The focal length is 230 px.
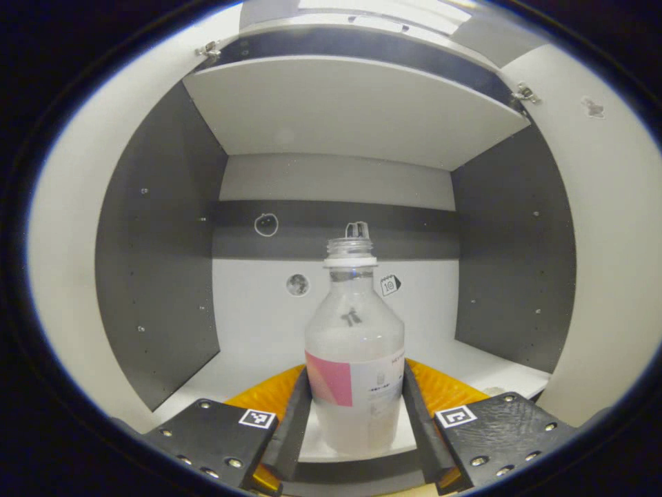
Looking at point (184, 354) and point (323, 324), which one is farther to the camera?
point (184, 354)

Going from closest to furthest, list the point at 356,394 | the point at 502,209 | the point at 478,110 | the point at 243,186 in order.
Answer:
the point at 356,394 → the point at 478,110 → the point at 502,209 → the point at 243,186

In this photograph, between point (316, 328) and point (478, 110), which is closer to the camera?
point (316, 328)

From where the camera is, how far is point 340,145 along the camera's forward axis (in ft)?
1.230

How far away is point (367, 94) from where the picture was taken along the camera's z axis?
23.2 centimetres

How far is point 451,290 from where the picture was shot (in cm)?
41.3

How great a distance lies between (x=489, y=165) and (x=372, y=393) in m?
0.451

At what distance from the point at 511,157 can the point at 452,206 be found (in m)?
0.197

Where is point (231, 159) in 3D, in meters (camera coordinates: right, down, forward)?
(-0.205, -0.202, 0.382)

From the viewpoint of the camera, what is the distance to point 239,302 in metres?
0.351

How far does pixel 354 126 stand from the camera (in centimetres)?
31.4

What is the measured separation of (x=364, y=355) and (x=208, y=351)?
13.30 inches

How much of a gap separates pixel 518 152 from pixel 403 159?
0.798 ft

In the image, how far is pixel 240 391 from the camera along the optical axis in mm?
230

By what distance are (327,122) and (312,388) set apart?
0.381 meters

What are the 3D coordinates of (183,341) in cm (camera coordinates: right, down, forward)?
(-20.8, 14.2, 23.0)

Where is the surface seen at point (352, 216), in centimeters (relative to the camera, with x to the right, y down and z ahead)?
(3.9, -6.6, 39.5)

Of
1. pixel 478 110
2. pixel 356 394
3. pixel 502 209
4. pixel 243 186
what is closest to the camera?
pixel 356 394

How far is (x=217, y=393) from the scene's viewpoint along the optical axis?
0.687 feet

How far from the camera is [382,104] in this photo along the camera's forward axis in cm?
25.1

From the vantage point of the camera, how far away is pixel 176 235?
0.239 meters

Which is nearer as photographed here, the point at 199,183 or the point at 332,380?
the point at 332,380

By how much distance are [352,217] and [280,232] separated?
0.131 meters
